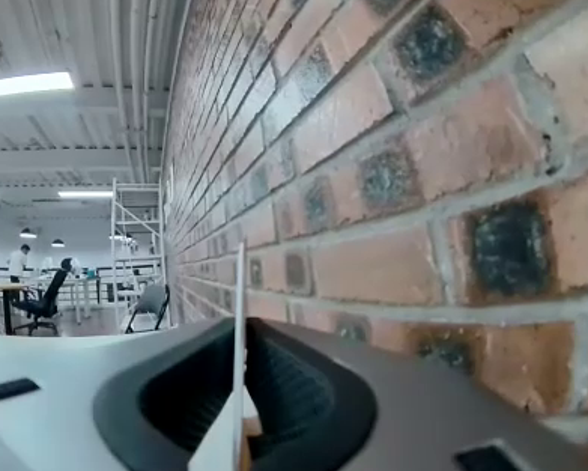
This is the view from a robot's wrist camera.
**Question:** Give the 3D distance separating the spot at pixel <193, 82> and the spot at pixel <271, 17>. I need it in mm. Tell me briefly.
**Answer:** ~642 mm

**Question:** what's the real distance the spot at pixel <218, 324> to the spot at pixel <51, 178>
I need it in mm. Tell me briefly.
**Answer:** approx 5039 mm

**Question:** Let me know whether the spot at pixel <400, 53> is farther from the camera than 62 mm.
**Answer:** yes

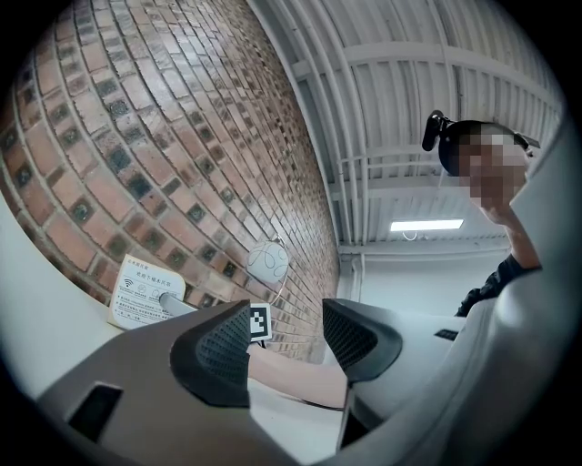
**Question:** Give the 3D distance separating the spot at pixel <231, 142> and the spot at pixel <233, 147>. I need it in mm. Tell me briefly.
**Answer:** ~21 mm

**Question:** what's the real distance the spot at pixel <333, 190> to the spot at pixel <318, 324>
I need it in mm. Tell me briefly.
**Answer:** approx 1874 mm

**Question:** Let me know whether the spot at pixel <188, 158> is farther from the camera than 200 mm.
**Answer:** yes

